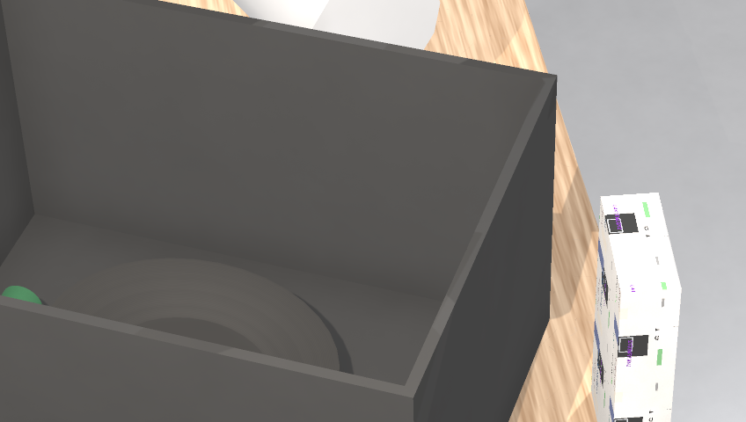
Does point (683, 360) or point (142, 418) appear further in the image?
point (683, 360)

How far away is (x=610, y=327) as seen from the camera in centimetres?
153.9

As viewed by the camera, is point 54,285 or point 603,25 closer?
point 54,285

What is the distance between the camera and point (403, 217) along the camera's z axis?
168.8 cm

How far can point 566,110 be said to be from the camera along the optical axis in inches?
111.45

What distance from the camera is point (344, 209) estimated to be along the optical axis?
1.701 meters

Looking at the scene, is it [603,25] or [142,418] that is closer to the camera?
[142,418]

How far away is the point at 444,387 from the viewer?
1432 millimetres

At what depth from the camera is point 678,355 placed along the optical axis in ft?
8.300

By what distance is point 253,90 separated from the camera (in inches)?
65.20

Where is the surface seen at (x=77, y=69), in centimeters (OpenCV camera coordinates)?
(-20.5, -9.9, 169.7)

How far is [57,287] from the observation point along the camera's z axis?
5.742 feet

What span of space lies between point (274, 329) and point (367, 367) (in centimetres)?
7.0

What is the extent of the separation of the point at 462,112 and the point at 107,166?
28.9cm

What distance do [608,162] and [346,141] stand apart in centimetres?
113.8

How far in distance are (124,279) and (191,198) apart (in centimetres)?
9.3

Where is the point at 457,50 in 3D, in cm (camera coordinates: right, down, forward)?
(6.8, -12.8, 194.7)

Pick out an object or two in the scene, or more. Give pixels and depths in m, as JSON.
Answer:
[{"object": "box", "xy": [634, 312], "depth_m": 1.493}]
